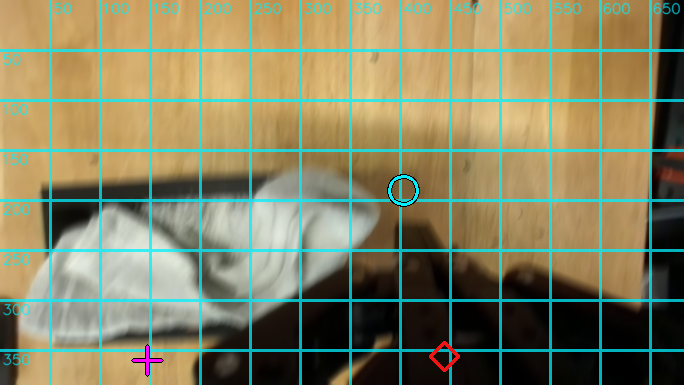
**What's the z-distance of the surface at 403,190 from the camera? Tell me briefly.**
Estimated at 316mm.

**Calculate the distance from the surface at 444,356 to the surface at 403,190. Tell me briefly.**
241mm or so.

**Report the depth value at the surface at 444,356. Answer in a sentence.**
The depth is 79mm.

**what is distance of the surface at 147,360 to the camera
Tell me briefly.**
Roughly 330mm from the viewpoint.

